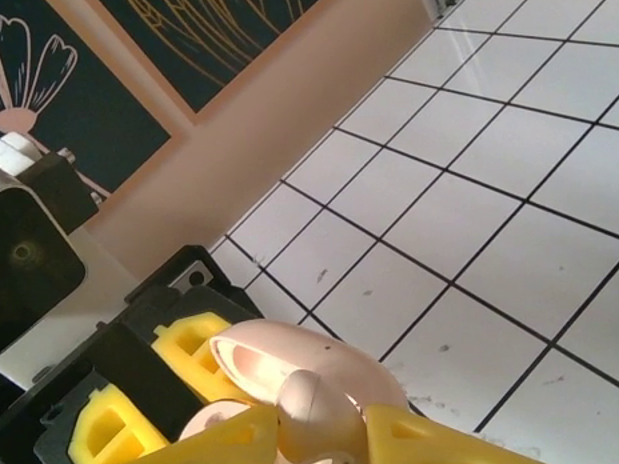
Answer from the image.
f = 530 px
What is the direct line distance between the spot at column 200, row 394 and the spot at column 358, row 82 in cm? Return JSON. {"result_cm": 70.3}
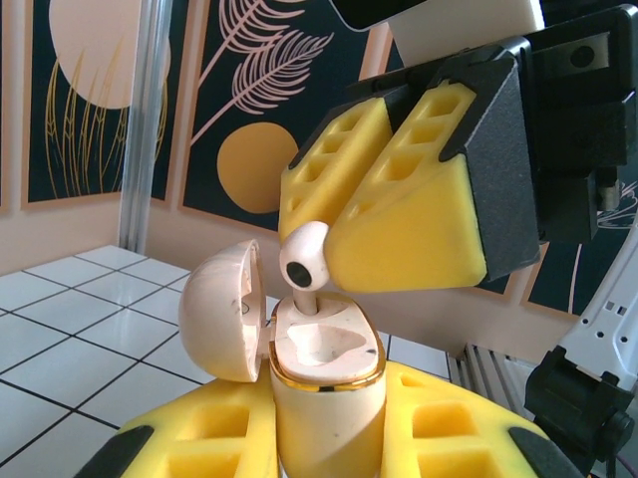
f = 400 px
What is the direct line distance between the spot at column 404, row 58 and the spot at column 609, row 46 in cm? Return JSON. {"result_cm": 7.1}
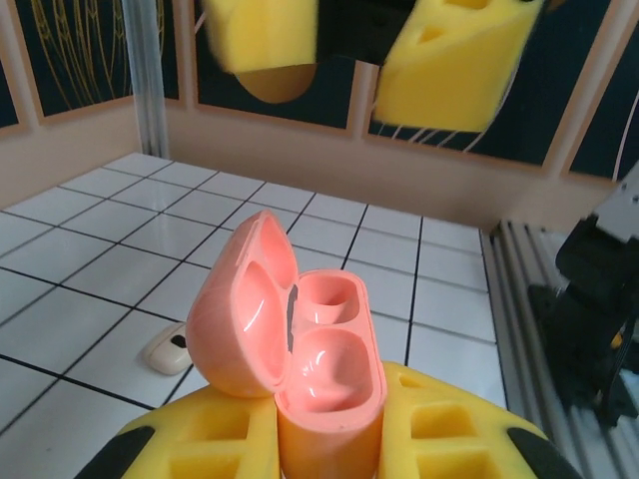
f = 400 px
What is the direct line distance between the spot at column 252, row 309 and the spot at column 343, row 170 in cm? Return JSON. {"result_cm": 72.4}
